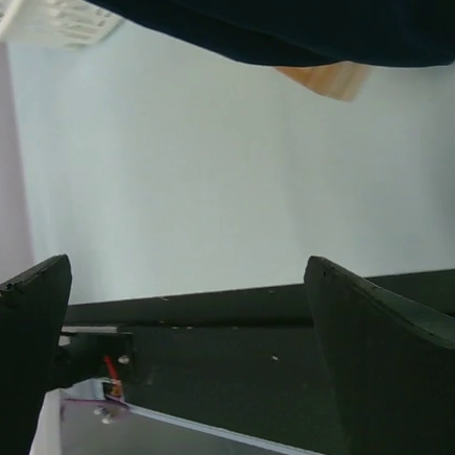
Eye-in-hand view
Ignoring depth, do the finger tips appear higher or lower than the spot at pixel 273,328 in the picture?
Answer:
higher
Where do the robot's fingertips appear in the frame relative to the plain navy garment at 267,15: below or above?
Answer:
below
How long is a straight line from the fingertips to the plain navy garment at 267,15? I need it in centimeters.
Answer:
12.0
